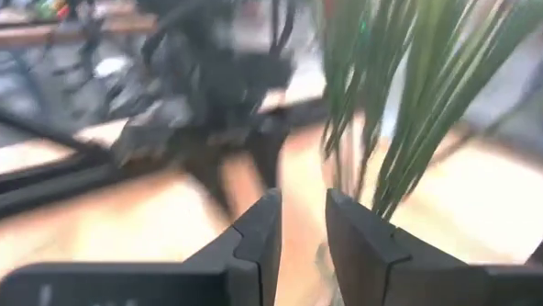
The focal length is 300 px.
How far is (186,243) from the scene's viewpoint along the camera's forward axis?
0.967 ft

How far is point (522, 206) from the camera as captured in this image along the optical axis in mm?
351

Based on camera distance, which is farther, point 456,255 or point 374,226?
point 456,255

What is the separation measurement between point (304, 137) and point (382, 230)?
1.373 feet

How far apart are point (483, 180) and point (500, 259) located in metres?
0.145

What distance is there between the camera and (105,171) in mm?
362

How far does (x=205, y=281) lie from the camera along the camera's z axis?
0.032 m

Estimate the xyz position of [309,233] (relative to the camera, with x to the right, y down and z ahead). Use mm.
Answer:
(40, 85, 308)

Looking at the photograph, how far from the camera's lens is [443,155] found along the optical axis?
17.63 inches

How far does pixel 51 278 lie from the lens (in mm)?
33

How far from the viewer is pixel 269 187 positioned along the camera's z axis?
27.6cm

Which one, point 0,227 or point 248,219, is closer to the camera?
point 248,219

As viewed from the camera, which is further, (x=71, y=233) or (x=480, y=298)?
(x=71, y=233)

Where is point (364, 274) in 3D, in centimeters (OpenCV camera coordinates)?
(2.2, 2.9, 6.9)

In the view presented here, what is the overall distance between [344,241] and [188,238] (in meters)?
0.247

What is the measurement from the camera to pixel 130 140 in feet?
0.697

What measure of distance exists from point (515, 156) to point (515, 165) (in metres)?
0.033
